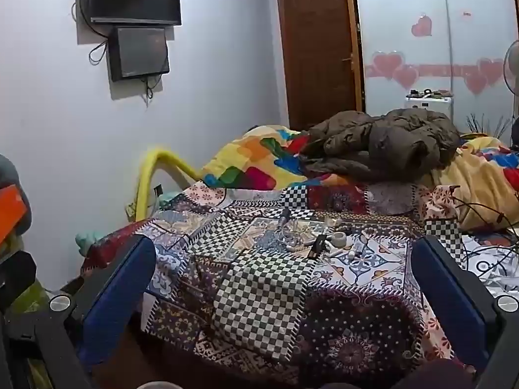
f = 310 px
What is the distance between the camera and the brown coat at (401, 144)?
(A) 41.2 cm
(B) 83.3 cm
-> (B)
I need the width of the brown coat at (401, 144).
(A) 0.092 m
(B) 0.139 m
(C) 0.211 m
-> (C)
